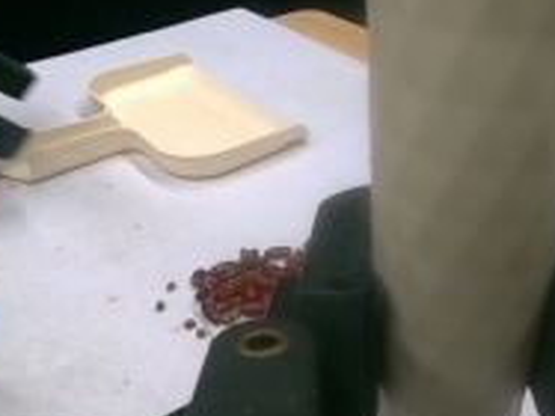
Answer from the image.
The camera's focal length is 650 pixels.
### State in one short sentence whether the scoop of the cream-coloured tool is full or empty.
The scoop looks empty.

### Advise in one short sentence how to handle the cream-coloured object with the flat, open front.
Hold it by its handle and keep its front edge flat against the table.

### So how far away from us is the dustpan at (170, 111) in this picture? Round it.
About 54 centimeters.

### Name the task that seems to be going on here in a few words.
Sweeping up spilled beans

